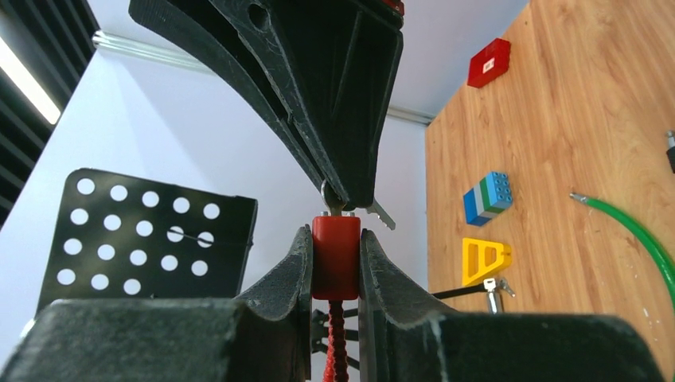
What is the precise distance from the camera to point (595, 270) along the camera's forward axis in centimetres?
42.4

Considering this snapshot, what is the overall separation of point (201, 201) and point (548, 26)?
2.104 feet

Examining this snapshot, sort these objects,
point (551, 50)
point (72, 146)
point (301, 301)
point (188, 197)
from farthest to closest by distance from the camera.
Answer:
point (72, 146), point (551, 50), point (188, 197), point (301, 301)

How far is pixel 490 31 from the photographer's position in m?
0.780

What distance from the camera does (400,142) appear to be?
1.027 meters

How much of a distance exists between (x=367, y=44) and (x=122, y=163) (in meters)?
0.848

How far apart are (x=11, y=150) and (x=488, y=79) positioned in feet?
9.198

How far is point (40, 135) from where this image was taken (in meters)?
2.367

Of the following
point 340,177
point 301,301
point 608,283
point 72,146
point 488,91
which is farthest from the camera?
point 72,146

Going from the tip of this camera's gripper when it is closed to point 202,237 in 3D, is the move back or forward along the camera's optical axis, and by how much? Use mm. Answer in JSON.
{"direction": "forward", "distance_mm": 349}

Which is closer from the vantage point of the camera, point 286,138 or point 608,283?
point 286,138

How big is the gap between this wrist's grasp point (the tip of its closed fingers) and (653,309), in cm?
39.6

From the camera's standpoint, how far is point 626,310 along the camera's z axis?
37.9 cm

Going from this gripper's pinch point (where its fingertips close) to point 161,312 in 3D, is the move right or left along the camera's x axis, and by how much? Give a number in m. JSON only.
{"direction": "left", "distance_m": 0.017}

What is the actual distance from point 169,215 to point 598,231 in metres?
0.576

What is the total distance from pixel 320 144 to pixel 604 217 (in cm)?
44.7

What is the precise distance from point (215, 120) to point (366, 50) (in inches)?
33.29

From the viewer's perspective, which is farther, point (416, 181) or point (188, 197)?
point (416, 181)

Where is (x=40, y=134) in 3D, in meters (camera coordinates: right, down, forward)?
(-2.111, -0.414, 2.364)

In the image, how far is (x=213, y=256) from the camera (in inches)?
19.72

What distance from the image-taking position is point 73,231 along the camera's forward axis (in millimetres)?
471

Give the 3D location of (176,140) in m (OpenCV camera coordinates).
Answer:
(-0.421, -0.135, 0.860)

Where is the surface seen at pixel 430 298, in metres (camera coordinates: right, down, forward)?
(0.020, 0.025, 0.081)

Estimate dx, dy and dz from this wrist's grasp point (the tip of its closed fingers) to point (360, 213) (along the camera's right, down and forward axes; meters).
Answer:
(0.044, 0.033, 0.756)

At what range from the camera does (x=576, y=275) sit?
0.447 metres

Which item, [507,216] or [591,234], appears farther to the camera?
[507,216]

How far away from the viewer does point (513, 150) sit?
623 mm
